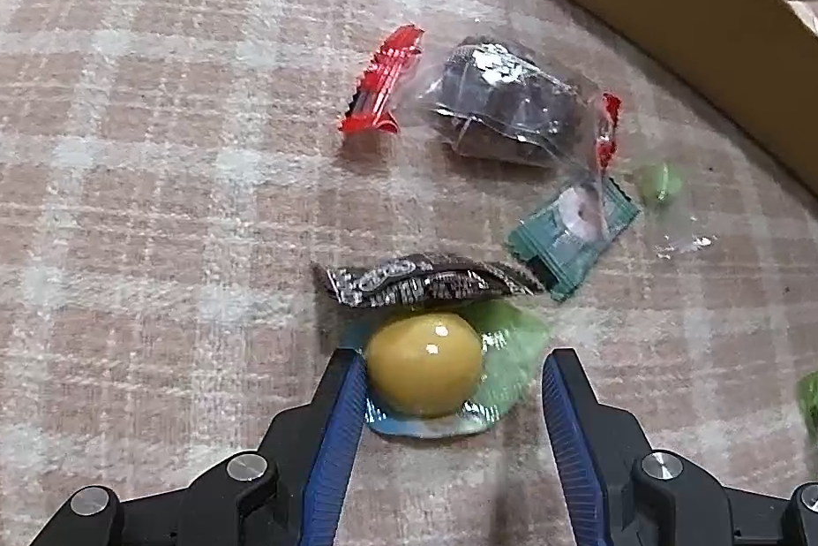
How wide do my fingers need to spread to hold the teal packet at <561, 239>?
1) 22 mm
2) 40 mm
1
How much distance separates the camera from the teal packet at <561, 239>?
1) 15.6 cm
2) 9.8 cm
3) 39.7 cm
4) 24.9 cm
1
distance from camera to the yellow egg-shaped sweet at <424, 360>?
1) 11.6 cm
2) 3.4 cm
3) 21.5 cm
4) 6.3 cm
1
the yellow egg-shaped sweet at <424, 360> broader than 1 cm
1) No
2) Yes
2
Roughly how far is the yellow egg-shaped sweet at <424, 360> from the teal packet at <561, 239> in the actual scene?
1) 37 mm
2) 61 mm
2
